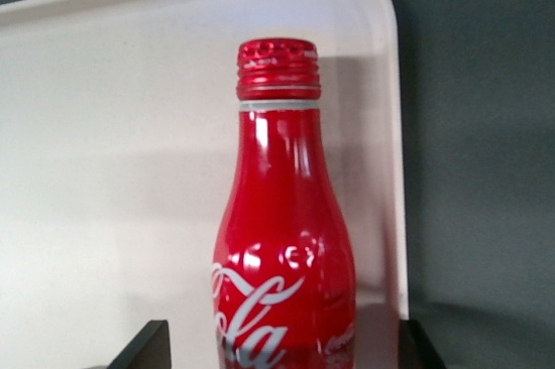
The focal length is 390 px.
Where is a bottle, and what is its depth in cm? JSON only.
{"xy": [283, 268], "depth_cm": 12.9}
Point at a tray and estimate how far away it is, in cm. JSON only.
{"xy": [108, 102], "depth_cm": 19.0}
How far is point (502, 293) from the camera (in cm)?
15.8
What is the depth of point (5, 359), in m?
0.23
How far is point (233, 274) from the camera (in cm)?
13.3
